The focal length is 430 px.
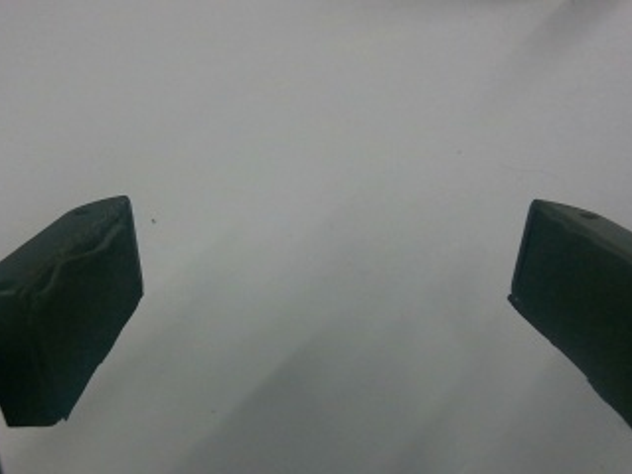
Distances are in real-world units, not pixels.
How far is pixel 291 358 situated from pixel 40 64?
23.7cm

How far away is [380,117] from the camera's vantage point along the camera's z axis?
0.188 m

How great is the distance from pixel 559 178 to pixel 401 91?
7.7 cm

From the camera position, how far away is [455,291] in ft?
0.449

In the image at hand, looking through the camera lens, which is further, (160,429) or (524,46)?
(524,46)

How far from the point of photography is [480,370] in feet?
0.400

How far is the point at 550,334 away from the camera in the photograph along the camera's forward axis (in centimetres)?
8.7

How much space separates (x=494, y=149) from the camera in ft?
0.562

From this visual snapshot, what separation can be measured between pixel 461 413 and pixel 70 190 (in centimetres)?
17.0

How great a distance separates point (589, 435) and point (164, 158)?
0.576 feet

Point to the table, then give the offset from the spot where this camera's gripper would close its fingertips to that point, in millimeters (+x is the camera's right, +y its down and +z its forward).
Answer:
(324, 149), offset (3, -32, 72)

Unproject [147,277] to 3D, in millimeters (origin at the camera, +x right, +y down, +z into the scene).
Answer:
(-60, 14, 149)

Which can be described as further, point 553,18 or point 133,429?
point 553,18

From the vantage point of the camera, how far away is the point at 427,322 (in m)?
0.131

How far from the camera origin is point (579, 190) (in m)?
0.156

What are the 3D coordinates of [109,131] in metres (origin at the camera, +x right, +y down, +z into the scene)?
(-0.098, -0.050, 0.199)

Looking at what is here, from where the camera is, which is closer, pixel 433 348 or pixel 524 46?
pixel 433 348

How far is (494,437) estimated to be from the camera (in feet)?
0.365
